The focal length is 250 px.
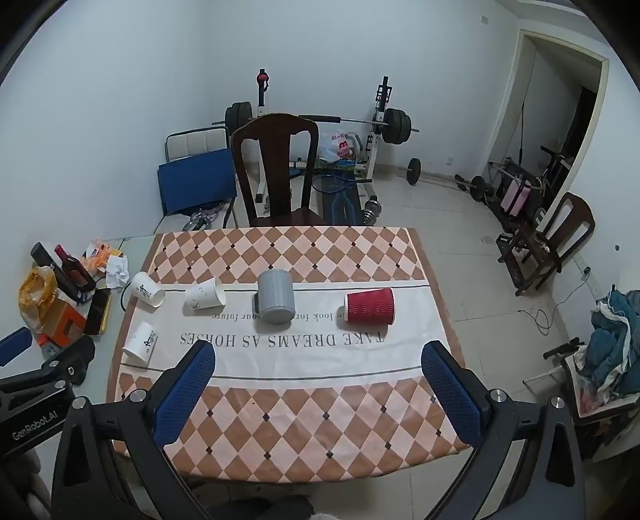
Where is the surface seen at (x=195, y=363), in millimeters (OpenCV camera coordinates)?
(-53, 39, 92)

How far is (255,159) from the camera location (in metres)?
2.384

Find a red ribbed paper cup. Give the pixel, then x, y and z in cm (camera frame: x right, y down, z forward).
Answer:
[369, 305], at (11.4, 7.4, 52.9)

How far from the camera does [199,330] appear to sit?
21.04 inches

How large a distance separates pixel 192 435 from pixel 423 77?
9.123 feet

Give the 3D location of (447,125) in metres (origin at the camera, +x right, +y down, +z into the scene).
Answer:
(1.371, -1.550, 2.002)

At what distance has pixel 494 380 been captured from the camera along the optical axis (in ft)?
3.670

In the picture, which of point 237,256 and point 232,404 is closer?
point 232,404

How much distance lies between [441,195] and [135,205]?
267.3cm

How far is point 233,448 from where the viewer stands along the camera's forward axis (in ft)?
1.235

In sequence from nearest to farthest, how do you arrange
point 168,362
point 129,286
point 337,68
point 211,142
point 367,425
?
point 367,425
point 168,362
point 129,286
point 211,142
point 337,68

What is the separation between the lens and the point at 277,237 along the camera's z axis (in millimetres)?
737

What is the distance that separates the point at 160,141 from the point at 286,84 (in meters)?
1.266

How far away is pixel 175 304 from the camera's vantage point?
0.571m

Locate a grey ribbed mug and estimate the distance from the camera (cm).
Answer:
[276,295], 52.1 cm

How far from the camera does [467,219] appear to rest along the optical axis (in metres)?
2.115

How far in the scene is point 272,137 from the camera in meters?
1.016

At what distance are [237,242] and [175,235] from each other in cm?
23.8

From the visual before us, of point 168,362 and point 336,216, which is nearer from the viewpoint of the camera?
point 168,362
